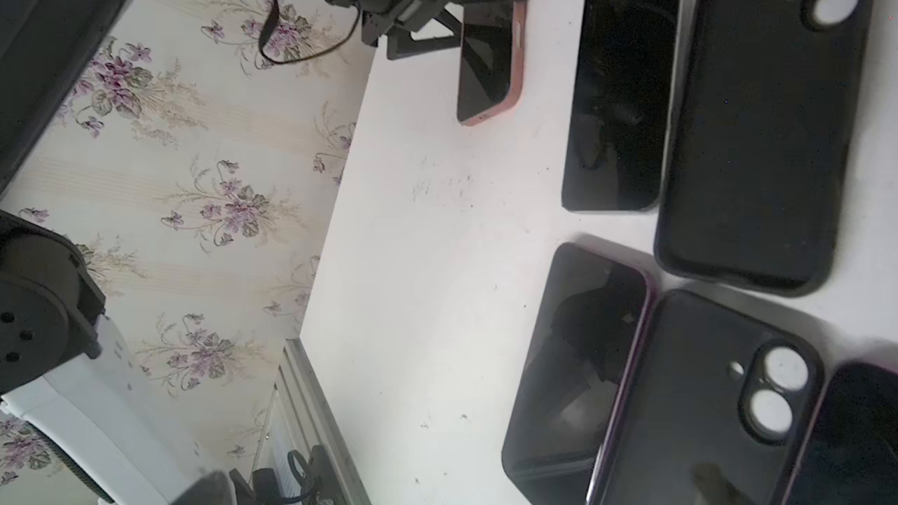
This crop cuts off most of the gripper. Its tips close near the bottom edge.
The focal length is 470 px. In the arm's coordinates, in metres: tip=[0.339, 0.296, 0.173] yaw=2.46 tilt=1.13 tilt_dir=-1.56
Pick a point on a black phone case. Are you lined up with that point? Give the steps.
Black phone case: at (749, 216)
Where the gripper would land if lowered straight down: (782, 448)
Gap right in the image ≈ 0.002 m
Gap up in the image ≈ 0.090 m
Image right, in the arm's axes = (cos(yaw), sin(yaw)) = (cos(2.46), sin(2.46)) = (-0.777, 0.630)
Image up, in the arm's axes = (-sin(yaw), cos(yaw)) = (-0.630, -0.777)
Move = gap right × image right + gap up × image up = 0.002 × (-0.777, 0.630) + 0.090 × (-0.630, -0.777) = (-0.058, -0.069) m
Goal = tip + move = (0.339, 0.296) + (-0.058, -0.069) = (0.281, 0.227) m
Length of the move = √((-0.058)² + (-0.069)²) = 0.090 m
Lined up (within 0.02 m)? 0.090 ≥ 0.02, so no
